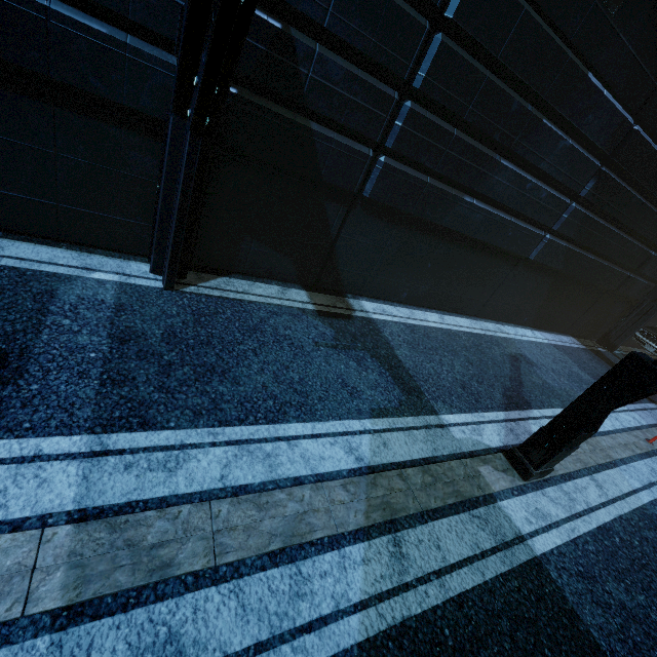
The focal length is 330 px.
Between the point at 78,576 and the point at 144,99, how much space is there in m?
5.32

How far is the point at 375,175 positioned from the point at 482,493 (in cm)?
566

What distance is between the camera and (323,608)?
2902 millimetres

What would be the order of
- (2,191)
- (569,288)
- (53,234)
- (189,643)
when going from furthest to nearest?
1. (569,288)
2. (53,234)
3. (2,191)
4. (189,643)

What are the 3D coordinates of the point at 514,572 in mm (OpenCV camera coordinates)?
(2244, 2937, 3957)

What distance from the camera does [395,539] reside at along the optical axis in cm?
370

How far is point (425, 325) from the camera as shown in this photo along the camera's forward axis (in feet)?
28.4

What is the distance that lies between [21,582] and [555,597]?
17.4ft

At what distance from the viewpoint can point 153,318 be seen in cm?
484

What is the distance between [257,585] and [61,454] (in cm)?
213

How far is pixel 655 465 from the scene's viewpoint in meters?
7.70

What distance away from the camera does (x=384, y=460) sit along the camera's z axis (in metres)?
4.54

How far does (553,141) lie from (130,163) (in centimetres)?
830

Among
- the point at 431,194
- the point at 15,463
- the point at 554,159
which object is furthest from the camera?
the point at 554,159

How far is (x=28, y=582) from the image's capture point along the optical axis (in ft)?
7.56

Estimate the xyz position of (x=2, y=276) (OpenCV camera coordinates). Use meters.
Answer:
(-4.30, -0.68, 4.33)

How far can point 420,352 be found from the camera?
7379 mm

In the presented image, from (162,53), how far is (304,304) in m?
4.39

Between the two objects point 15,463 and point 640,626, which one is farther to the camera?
point 640,626

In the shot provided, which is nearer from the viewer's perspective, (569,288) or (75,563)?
(75,563)

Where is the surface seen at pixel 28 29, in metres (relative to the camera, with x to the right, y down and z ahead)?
(-3.37, -3.36, 3.68)

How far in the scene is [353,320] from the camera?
729cm

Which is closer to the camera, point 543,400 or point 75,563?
point 75,563
